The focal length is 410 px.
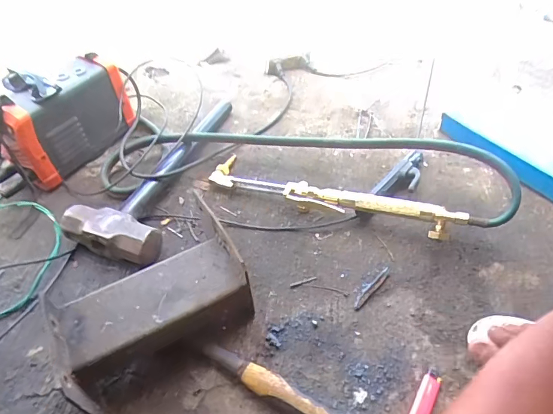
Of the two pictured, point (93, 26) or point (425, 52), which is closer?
point (425, 52)

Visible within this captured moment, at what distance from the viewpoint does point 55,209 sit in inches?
29.21

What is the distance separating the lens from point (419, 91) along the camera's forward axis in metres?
1.119

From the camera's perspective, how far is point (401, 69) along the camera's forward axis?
996mm

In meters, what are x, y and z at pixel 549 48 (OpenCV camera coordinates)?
(0.722, -0.421, 1.089)

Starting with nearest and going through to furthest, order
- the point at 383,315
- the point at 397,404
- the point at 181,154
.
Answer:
the point at 397,404
the point at 383,315
the point at 181,154

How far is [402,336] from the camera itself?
56.4 cm

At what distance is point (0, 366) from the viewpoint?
56.4 centimetres

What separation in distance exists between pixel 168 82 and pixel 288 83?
0.301 metres

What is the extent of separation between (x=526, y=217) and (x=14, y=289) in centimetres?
81.8

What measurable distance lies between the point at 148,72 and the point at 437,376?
92.0cm

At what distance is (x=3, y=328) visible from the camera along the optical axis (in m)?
0.602

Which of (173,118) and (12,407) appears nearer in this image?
(12,407)

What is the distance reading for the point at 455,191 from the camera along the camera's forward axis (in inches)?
28.32

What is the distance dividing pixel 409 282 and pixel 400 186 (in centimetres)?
18.2

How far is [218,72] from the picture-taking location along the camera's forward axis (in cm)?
95.6

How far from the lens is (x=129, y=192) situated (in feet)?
2.435

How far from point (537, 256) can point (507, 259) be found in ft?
0.146

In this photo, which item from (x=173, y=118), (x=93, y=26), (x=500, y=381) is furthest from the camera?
(x=93, y=26)

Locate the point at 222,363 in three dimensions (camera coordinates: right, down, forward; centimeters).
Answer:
(-7.1, 20.8, 54.5)

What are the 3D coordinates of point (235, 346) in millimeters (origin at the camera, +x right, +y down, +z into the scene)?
(-58, 195, 577)

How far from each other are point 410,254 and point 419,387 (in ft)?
0.644
